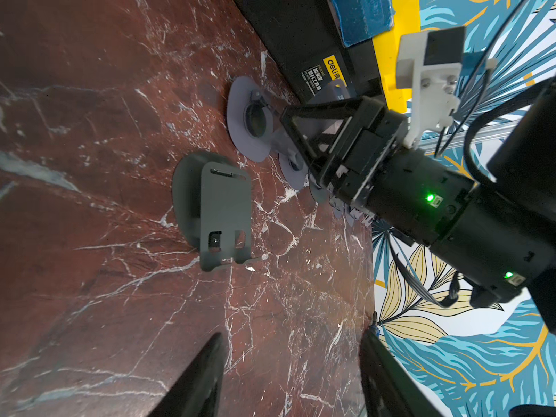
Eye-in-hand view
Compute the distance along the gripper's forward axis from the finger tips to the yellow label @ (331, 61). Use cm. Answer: 29.8
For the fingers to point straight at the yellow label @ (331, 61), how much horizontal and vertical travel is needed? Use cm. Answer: right by 5.2; up by 11.0
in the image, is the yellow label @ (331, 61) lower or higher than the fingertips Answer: higher
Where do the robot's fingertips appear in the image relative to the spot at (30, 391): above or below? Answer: above
